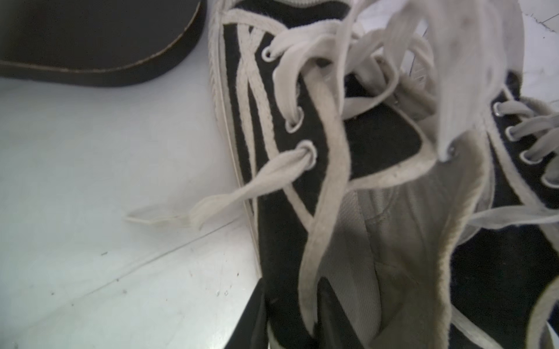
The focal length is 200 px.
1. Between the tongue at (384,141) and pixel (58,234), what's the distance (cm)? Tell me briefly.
The distance from the tongue at (384,141) to pixel (58,234) is 15.5 cm.
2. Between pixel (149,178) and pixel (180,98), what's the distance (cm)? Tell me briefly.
The distance from pixel (149,178) to pixel (180,98) is 4.8 cm.
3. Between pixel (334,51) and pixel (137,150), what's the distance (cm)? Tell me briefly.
The distance from pixel (334,51) to pixel (137,150) is 11.2 cm.
